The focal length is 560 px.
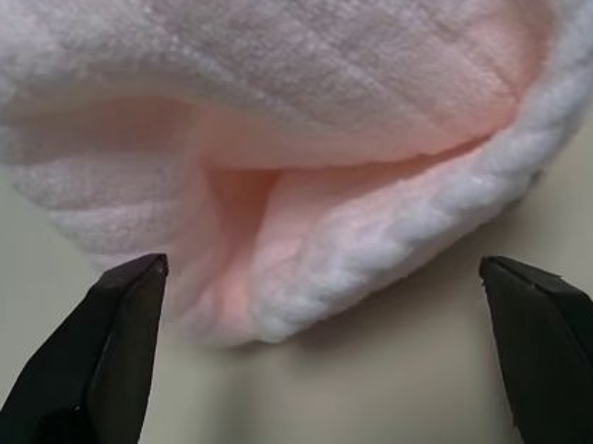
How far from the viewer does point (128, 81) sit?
10.2 centimetres

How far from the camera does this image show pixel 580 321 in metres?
0.090

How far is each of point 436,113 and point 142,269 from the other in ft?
0.215

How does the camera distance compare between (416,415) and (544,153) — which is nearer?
(544,153)

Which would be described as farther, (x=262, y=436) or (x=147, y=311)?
(x=262, y=436)

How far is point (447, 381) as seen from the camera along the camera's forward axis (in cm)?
14.7

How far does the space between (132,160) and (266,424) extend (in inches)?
3.40

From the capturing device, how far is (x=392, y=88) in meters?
0.107

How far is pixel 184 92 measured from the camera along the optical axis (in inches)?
4.21

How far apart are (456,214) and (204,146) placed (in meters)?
0.057

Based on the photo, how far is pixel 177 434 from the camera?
0.172 meters

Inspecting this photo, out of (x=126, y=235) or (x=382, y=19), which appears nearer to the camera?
(x=382, y=19)

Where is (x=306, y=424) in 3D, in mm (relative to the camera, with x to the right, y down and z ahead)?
(3, 57, 156)

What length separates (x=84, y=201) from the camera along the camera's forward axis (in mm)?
125

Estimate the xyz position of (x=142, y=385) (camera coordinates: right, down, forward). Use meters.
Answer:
(-0.029, 0.031, 0.104)

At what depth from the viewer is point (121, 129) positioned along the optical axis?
0.386ft

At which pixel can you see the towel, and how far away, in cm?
(272,82), 10.4 cm
